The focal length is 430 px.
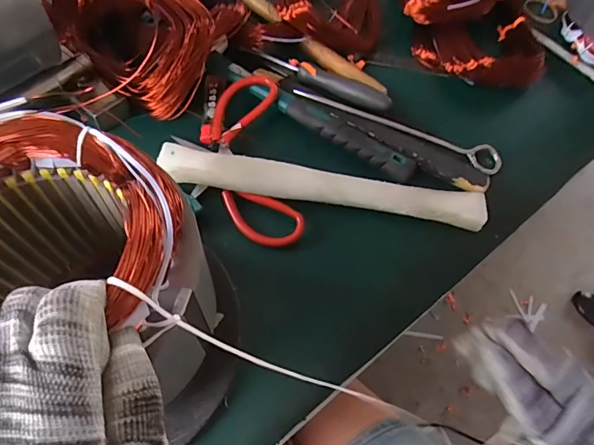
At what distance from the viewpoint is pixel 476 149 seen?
0.438 m

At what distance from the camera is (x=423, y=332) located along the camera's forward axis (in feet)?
3.580

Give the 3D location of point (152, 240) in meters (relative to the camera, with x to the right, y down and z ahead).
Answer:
(-0.065, 0.008, 0.194)

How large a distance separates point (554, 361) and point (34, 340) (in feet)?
1.008

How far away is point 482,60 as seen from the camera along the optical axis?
46.4cm

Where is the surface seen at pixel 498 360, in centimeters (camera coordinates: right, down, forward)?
(14.3, 9.8, 30.3)

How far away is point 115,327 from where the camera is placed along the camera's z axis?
178 mm

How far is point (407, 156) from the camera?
42.3 cm

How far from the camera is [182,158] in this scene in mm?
381

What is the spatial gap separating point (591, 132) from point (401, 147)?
0.220 m

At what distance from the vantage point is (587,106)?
1.578 ft

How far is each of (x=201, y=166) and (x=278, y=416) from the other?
0.713ft

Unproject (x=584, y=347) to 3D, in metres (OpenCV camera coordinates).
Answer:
(0.771, 0.335, 1.150)

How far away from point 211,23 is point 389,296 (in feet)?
0.978

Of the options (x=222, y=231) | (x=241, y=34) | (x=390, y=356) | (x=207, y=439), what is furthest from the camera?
(x=390, y=356)

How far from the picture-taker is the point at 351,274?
0.386 metres

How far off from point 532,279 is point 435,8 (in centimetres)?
89.5

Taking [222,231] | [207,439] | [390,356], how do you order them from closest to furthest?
1. [207,439]
2. [222,231]
3. [390,356]

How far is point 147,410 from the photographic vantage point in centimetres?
16.5

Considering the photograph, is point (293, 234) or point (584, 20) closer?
point (293, 234)

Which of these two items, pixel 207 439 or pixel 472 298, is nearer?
pixel 207 439

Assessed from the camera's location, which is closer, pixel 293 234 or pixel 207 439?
pixel 207 439

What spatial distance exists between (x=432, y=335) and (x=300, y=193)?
83.7 centimetres
